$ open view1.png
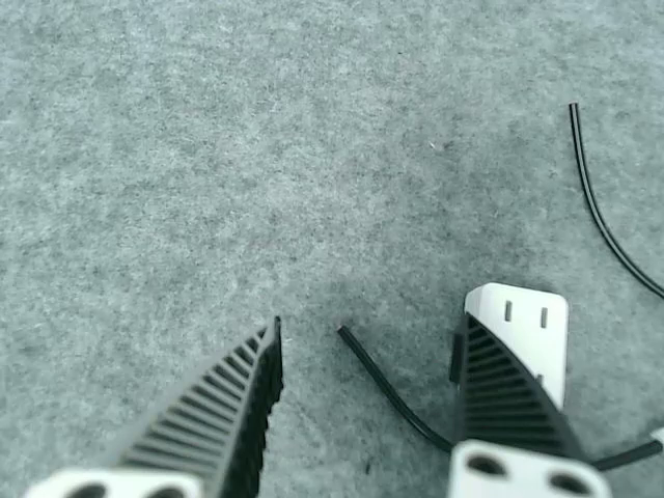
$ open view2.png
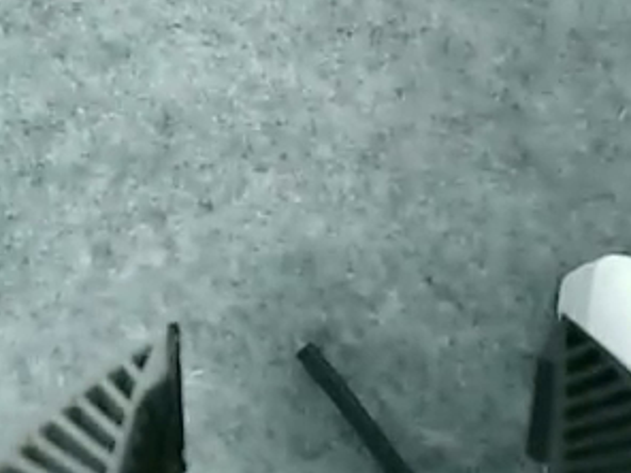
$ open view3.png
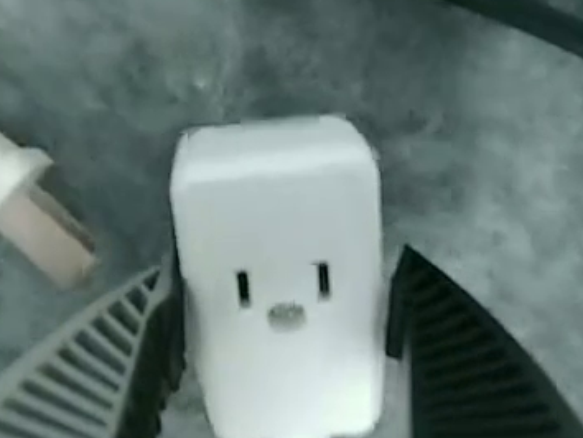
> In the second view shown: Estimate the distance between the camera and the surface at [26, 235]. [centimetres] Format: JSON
{"result_cm": 17.6}
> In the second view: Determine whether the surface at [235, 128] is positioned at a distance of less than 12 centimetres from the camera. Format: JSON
{"result": false}
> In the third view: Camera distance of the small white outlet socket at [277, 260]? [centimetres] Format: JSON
{"result_cm": 10.6}
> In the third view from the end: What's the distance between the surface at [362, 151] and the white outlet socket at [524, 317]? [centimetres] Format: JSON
{"result_cm": 9.1}
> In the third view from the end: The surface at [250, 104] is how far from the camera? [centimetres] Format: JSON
{"result_cm": 20.0}
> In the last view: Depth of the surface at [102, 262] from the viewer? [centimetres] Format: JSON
{"result_cm": 12.6}
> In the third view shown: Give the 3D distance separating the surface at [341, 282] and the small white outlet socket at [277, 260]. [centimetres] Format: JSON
{"result_cm": 1.0}
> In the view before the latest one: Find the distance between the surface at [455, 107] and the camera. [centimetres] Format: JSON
{"result_cm": 18.9}
